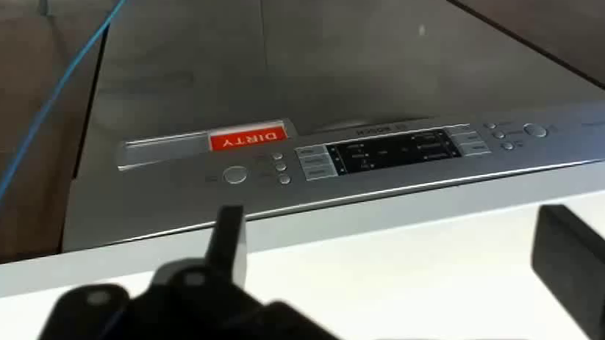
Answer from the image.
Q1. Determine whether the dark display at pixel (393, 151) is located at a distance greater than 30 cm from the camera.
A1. yes

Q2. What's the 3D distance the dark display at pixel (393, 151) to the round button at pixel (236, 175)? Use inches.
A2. ~5.8 in

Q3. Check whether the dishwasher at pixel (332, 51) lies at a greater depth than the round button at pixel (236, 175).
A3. yes

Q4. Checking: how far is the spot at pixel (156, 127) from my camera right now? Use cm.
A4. ~57.4 cm

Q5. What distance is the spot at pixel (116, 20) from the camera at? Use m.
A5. ~0.917 m

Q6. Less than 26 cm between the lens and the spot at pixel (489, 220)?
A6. no

